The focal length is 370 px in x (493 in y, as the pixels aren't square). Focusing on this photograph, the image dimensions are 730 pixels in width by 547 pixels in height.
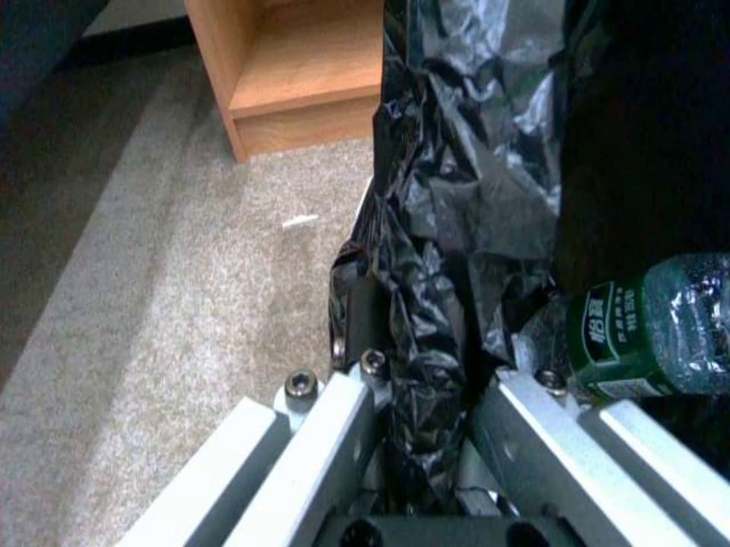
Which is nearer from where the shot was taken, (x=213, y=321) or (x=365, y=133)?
(x=213, y=321)

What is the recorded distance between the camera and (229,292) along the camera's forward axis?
0.465 m

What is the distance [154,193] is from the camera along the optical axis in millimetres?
594

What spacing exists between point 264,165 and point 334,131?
0.119 meters

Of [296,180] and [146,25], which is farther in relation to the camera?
[146,25]

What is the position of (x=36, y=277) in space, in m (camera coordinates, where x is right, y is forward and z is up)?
(-0.468, 0.526, -0.004)

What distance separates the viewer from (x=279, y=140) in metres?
0.598

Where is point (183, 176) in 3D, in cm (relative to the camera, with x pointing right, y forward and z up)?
(-29.5, 60.6, 11.9)

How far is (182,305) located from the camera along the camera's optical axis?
0.463 meters

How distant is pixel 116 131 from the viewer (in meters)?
0.715

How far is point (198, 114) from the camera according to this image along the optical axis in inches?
27.68

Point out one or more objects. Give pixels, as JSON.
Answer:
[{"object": "crinkled black liner", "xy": [449, 227]}, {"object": "clear bottle", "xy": [655, 334]}]

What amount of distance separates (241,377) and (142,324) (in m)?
0.156

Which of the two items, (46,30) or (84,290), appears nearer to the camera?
(46,30)

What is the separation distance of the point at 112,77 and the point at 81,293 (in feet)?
1.723

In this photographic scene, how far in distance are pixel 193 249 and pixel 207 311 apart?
0.314 feet

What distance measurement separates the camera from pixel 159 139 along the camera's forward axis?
2.223 feet

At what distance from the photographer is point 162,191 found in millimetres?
594
